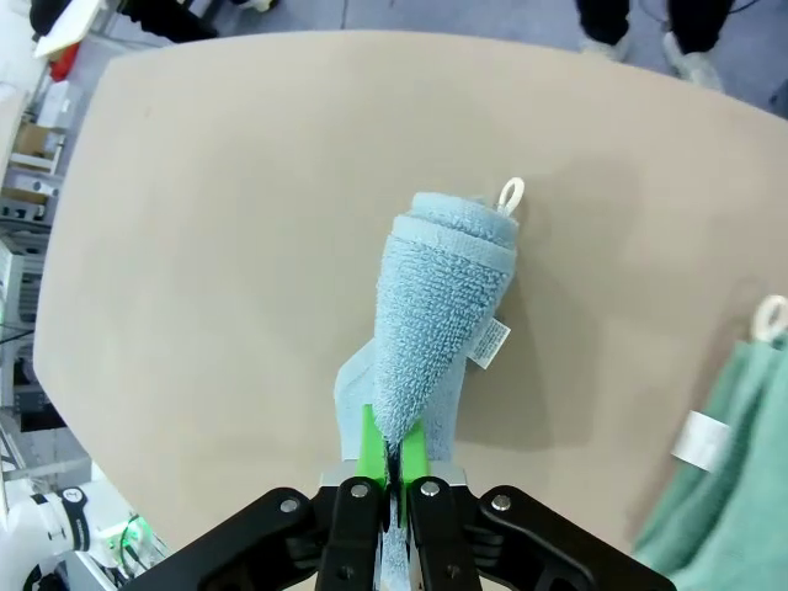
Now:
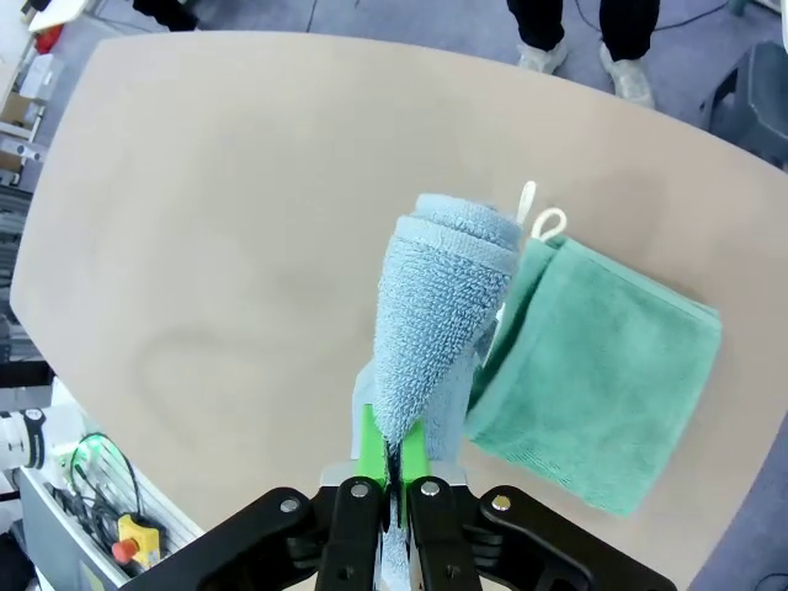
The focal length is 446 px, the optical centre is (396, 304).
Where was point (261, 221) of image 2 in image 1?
[354, 302]
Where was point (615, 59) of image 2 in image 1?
[684, 52]
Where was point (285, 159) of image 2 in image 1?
[381, 212]
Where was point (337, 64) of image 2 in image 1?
[442, 73]
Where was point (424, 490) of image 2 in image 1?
on the gripper
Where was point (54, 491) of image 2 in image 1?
[106, 570]
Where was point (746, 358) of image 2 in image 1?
out of view
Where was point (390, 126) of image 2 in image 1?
[540, 165]
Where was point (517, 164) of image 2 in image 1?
[722, 226]
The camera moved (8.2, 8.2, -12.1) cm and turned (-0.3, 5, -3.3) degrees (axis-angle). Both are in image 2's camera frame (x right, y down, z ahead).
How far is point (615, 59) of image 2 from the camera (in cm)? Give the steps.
Match in image 1: (684, 52)
Lens distortion: too large to triangulate
Estimated depth: about 104.0 cm
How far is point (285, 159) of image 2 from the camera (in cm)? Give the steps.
Match in image 1: (381, 212)
Lens distortion: too large to triangulate
Estimated depth: about 44.6 cm
